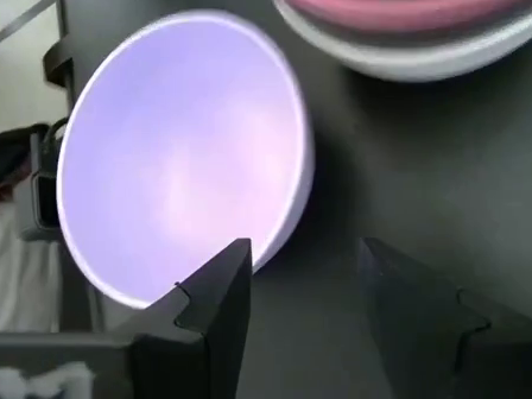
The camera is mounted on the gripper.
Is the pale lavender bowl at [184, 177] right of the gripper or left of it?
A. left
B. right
A

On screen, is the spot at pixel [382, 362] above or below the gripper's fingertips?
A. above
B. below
B

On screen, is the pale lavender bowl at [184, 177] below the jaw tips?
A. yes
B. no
B

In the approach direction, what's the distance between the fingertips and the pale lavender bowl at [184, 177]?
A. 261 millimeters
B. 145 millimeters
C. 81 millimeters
B

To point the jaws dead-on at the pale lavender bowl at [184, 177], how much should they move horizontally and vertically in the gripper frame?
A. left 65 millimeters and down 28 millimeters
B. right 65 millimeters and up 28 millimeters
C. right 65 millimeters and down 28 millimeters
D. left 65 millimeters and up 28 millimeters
A

